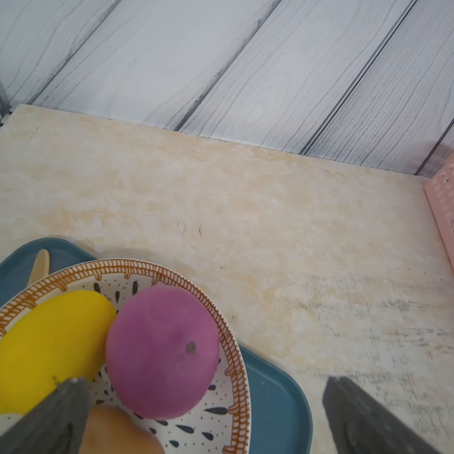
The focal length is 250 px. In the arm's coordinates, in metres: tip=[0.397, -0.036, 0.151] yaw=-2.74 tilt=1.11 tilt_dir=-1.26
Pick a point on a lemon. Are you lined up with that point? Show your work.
Lemon: pixel (51, 345)
Where the gripper would land if lowered straight down: (173, 399)
Gap right in the image: about -0.081 m
Gap up in the image: about 0.028 m
Image right, in the arm's axes = (cos(yaw), sin(yaw)) = (cos(-2.74), sin(-2.74)) = (-0.920, -0.391)
Image up, in the arm's axes = (-sin(yaw), cos(yaw)) = (0.391, -0.920)
Move = gap right * image right + gap up * image up = -0.081 * (-0.920, -0.391) + 0.028 * (0.391, -0.920) = (0.085, 0.006) m
New position = tip + move = (0.397, -0.036) + (0.085, 0.006) = (0.482, -0.030) m
Distance to move = sqrt(0.085^2 + 0.006^2) = 0.085 m
Lined up (within 0.02 m)? 0.085 >= 0.02, so no
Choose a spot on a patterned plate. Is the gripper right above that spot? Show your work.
Patterned plate: pixel (102, 272)
Where the gripper would land if lowered straight down: (173, 399)
Gap right in the image: about -0.063 m
Gap up in the image: about 0.092 m
Image right, in the arm's axes = (cos(yaw), sin(yaw)) = (cos(-2.74), sin(-2.74)) = (-0.920, -0.391)
Image up, in the arm's axes = (-sin(yaw), cos(yaw)) = (0.391, -0.920)
Move = gap right * image right + gap up * image up = -0.063 * (-0.920, -0.391) + 0.092 * (0.391, -0.920) = (0.094, -0.060) m
New position = tip + move = (0.397, -0.036) + (0.094, -0.060) = (0.491, -0.096) m
Distance to move = sqrt(0.094^2 + (-0.060)^2) = 0.112 m
Lined up (within 0.02 m)? 0.112 >= 0.02, so no
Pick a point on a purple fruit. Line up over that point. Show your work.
Purple fruit: pixel (162, 354)
Where the gripper would land if lowered straight down: (173, 399)
Gap right in the image: about -0.010 m
Gap up in the image: about 0.020 m
Image right, in the arm's axes = (cos(yaw), sin(yaw)) = (cos(-2.74), sin(-2.74)) = (-0.920, -0.391)
Image up, in the arm's axes = (-sin(yaw), cos(yaw)) = (0.391, -0.920)
Move = gap right * image right + gap up * image up = -0.010 * (-0.920, -0.391) + 0.020 * (0.391, -0.920) = (0.017, -0.014) m
New position = tip + move = (0.397, -0.036) + (0.017, -0.014) = (0.414, -0.050) m
Distance to move = sqrt(0.017^2 + (-0.014)^2) = 0.022 m
Lined up already (within 0.02 m)? 0.022 >= 0.02, so no
